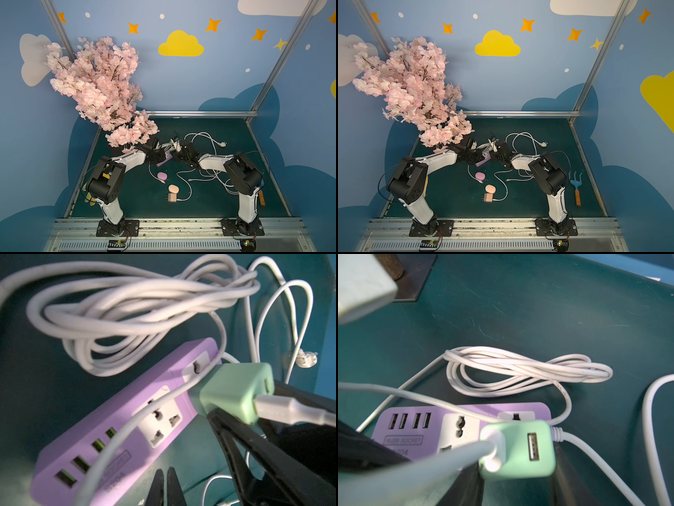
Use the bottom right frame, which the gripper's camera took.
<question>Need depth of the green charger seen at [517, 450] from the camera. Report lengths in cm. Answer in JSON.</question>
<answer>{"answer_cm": 7.8}</answer>
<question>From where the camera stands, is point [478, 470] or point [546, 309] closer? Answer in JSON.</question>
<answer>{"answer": "point [478, 470]"}</answer>
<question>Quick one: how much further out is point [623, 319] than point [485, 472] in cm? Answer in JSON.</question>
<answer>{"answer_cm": 11.5}</answer>
